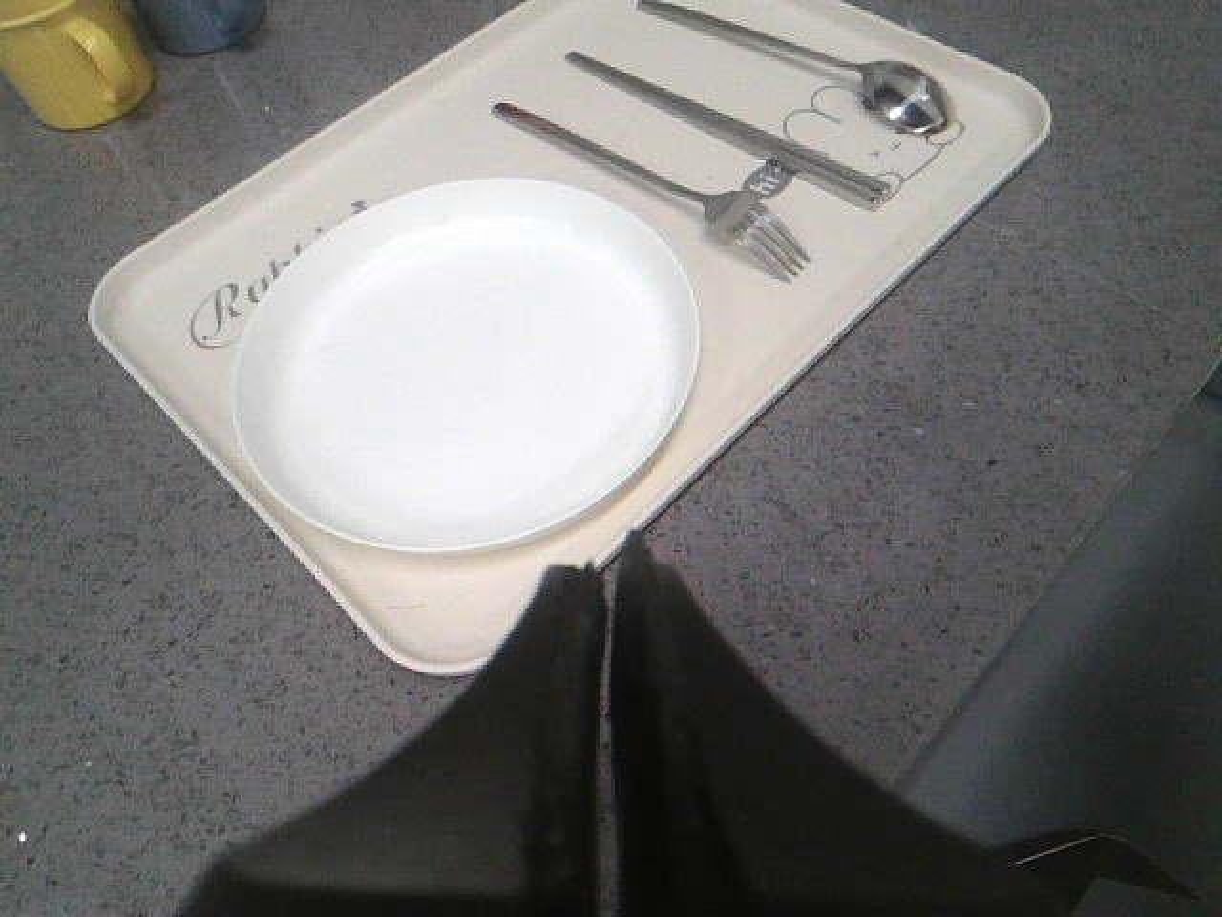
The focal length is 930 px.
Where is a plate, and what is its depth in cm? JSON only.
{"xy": [468, 363], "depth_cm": 38.1}
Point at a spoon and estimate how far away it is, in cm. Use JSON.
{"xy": [902, 94], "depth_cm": 44.4}
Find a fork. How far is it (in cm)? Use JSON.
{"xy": [736, 214], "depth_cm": 39.8}
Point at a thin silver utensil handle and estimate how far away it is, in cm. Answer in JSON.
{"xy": [816, 167], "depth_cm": 42.9}
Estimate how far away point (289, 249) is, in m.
0.434
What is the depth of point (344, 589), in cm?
32.6
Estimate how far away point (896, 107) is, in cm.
44.3
